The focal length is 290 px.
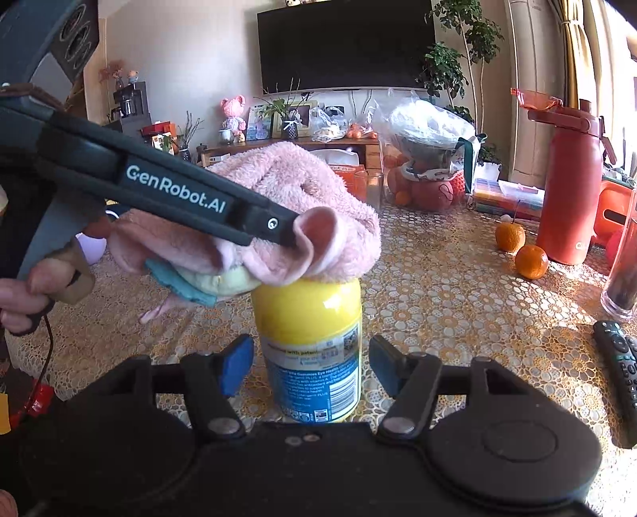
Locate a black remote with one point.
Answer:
(621, 365)

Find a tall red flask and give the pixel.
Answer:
[569, 191]

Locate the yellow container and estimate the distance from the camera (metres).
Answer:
[308,313], 0.140 metres

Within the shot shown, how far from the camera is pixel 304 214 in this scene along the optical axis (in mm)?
133

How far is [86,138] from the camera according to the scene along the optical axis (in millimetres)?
60

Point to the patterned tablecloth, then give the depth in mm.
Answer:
(457, 318), 273 mm

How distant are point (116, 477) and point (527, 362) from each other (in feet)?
0.96

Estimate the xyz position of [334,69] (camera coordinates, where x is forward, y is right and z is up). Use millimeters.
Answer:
(1591, 145, 1301)

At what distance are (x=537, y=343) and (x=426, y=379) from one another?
0.24 m

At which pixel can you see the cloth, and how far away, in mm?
(294, 191), 147 mm

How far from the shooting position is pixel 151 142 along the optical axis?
2081mm

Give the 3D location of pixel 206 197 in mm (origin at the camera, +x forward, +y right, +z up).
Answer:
(92, -35, 25)

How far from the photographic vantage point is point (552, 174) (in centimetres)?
32.3

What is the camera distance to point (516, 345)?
229mm

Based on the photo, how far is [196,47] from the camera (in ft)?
5.86

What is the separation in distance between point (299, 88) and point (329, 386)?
6.691 ft

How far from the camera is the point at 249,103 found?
6.408 ft

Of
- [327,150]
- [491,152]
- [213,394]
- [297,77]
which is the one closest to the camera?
[213,394]

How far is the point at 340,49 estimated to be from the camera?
1.50 meters

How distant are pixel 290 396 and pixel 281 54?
2.14 meters

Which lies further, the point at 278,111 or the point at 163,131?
the point at 163,131

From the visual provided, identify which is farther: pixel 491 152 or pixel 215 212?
pixel 491 152
